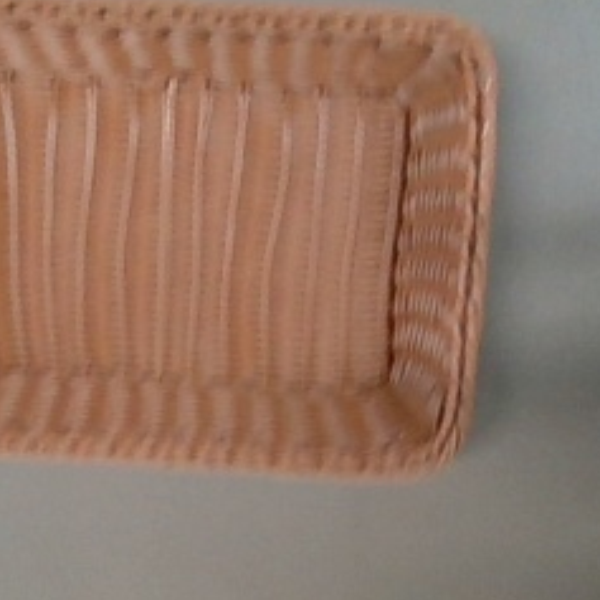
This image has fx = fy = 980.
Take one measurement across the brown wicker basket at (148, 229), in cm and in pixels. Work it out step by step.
Actual size ≈ 24.1 cm
Edge pixels: (145, 459), (169, 1)
Size in pixels = √((169 − 145)² + (459 − 1)²) = 459 px
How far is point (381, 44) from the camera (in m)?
0.50
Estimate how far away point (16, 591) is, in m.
0.62
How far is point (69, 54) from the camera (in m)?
0.53
